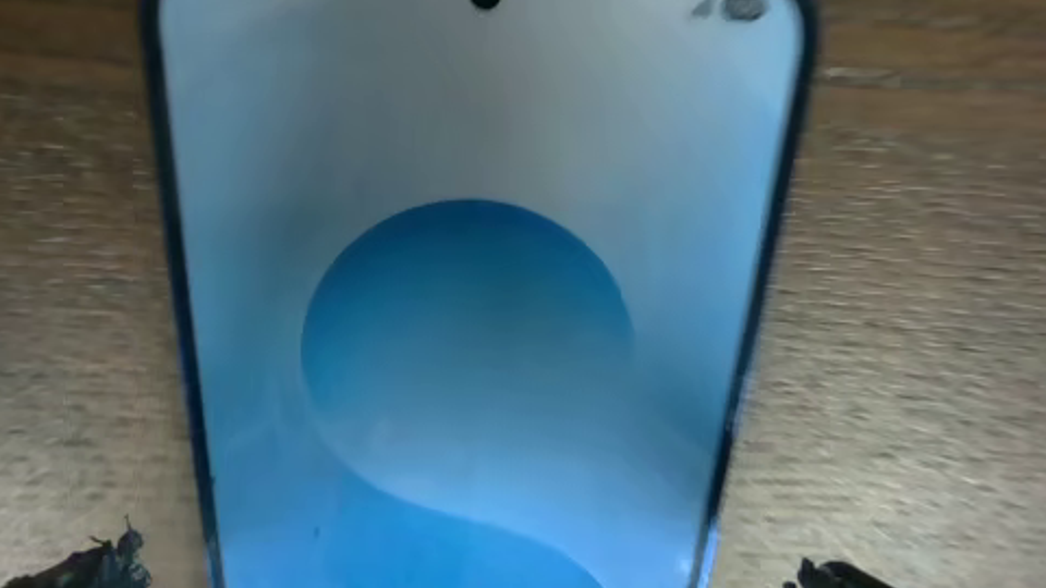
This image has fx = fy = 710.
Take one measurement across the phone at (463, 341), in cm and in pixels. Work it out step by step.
Real size ~ 8.3 cm
Endpoints: (181, 341), (750, 341)
Apparent size = 750 - 181 = 569 px
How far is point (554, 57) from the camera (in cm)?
8.7
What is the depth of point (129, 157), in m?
0.093
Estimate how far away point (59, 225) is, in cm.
9.6
